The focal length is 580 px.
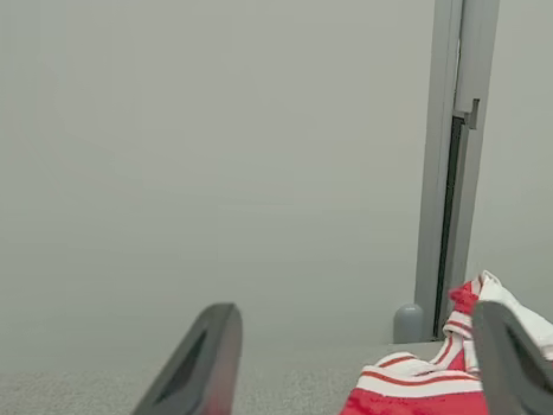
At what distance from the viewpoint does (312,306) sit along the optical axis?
720 millimetres

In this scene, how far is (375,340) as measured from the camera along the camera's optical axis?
0.736 meters

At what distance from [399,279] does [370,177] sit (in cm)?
13.7

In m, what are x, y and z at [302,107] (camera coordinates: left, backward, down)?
(-0.031, -0.659, -0.109)

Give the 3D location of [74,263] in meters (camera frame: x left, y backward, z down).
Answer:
(0.227, -0.700, 0.066)

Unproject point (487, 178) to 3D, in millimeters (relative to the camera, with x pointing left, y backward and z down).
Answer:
(-255, -682, -36)

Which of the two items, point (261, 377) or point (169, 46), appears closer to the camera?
point (261, 377)

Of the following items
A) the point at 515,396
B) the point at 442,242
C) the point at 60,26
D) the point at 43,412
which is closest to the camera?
the point at 515,396

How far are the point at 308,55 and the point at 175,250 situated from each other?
26.6 cm

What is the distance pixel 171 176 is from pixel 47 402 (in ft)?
1.132

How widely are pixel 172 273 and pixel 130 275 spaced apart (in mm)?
47

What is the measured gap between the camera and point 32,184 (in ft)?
2.209

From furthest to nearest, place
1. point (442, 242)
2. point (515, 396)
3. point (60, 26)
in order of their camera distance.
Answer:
point (442, 242) > point (60, 26) > point (515, 396)

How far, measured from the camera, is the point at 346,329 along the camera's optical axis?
2.398 ft

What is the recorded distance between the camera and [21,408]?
14.30 inches

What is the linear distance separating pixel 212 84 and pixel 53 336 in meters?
0.354

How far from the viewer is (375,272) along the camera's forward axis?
2.329 feet

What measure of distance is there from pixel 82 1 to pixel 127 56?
0.063 metres

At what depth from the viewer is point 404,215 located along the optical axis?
0.693 meters

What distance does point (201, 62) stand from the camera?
2.115 feet

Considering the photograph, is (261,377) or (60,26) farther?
(60,26)

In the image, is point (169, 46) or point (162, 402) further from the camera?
point (169, 46)

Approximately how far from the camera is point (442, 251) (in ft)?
2.381
